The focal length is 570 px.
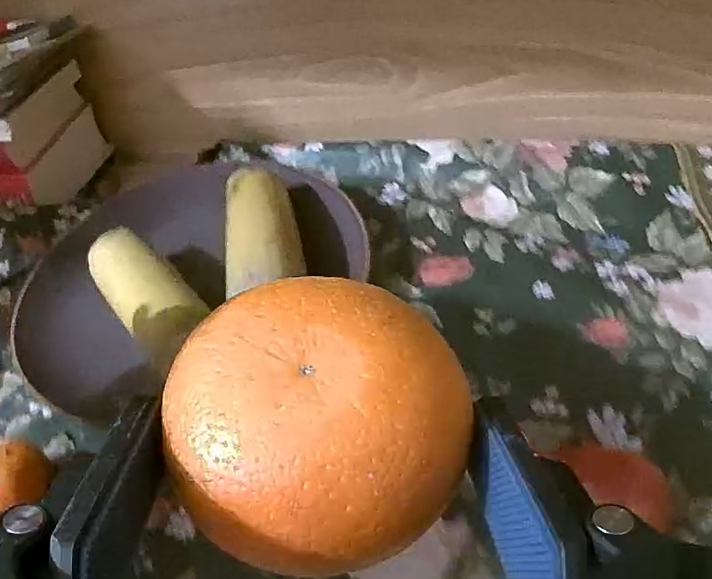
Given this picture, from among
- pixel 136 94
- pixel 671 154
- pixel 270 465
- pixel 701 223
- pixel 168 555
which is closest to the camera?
pixel 270 465

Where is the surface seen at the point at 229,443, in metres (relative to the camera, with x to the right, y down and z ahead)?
(-0.021, 0.027, 0.094)

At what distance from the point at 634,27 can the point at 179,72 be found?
12.53 inches

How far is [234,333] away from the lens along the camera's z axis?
10.7cm

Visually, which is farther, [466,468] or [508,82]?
[508,82]

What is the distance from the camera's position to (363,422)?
0.09m

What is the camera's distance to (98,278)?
0.892 feet

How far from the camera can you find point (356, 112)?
1.250ft

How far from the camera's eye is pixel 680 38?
0.951ft

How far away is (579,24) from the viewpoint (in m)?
0.30

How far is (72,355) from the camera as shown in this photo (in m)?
0.26

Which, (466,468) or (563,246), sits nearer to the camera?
(466,468)

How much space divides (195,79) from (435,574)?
0.36 meters

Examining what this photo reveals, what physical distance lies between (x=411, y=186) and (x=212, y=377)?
27.5 centimetres

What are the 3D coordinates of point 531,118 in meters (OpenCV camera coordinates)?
(0.117, -0.111, 0.354)

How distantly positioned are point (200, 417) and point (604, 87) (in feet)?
1.10

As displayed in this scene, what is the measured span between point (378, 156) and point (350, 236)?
10.2cm

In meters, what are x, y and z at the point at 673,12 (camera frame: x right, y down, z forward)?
(0.198, -0.165, 0.280)

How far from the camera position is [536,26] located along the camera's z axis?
314mm

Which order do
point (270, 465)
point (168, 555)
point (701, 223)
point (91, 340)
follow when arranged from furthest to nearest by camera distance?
point (701, 223)
point (91, 340)
point (168, 555)
point (270, 465)

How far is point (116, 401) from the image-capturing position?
237 mm

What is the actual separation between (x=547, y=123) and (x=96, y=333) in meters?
0.30

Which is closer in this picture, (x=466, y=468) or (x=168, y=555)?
(x=466, y=468)
